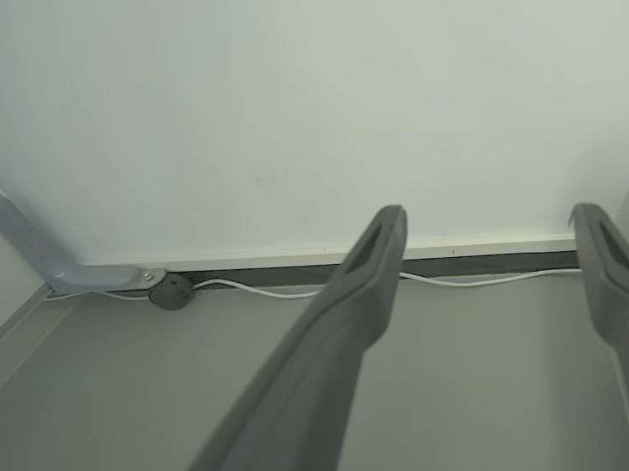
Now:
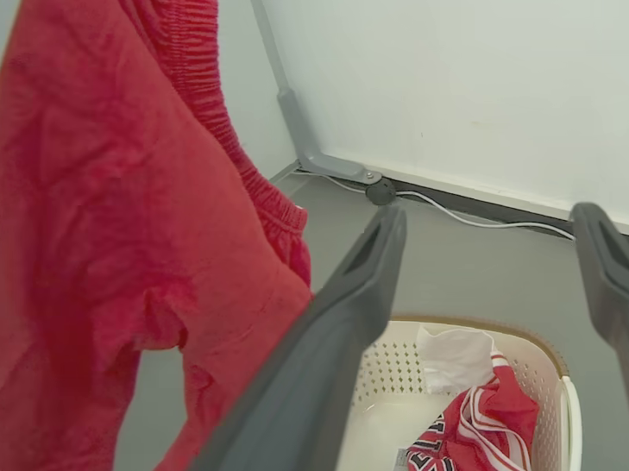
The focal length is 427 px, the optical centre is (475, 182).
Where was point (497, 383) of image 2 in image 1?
out of view
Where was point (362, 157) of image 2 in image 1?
[133, 256]
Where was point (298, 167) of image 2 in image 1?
[50, 292]
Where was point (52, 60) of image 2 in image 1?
out of view
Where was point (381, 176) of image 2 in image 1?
[166, 272]
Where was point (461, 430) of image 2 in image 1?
out of view
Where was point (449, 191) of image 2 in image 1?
[260, 266]
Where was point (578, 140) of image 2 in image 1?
[380, 168]
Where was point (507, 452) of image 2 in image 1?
out of view
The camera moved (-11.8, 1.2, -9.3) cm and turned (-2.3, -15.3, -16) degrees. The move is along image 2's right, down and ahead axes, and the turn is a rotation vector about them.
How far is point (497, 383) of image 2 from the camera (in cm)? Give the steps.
Same point in image 1: out of view, so can't triangulate
Depth ≈ 45.2 cm
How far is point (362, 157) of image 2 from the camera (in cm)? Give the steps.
Same point in image 1: (133, 256)
Lens distortion: too large to triangulate
Depth ≈ 85.0 cm
